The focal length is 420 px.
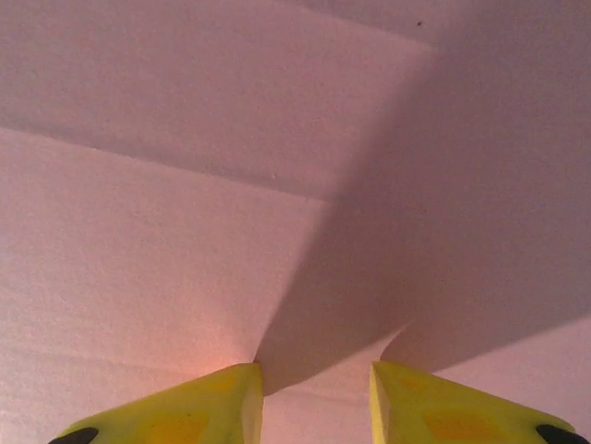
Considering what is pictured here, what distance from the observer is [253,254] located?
8.3cm

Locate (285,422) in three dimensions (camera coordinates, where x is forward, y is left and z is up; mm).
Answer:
(103, 2, -50)

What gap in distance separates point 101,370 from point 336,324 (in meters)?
0.054

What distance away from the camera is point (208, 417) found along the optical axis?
0.067m

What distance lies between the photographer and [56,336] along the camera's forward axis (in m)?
0.092

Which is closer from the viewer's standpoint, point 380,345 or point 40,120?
point 40,120

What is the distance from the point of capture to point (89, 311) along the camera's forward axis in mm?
89

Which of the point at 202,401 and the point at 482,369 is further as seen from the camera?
the point at 482,369

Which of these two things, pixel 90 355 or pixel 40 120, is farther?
pixel 90 355

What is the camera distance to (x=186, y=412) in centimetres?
7.0

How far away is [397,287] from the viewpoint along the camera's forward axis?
0.086 metres

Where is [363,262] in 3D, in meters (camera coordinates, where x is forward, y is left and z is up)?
(0.084, -0.014, -0.008)

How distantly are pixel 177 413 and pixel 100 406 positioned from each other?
4.4 cm

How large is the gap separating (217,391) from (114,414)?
0.056 ft

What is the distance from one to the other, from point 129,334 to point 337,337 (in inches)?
1.77

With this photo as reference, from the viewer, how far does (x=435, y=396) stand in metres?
0.071

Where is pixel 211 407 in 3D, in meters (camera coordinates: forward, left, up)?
(0.070, 0.014, -0.031)

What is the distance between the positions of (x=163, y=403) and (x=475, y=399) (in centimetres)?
5.3

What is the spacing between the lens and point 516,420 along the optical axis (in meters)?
0.062

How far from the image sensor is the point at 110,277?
0.085 meters
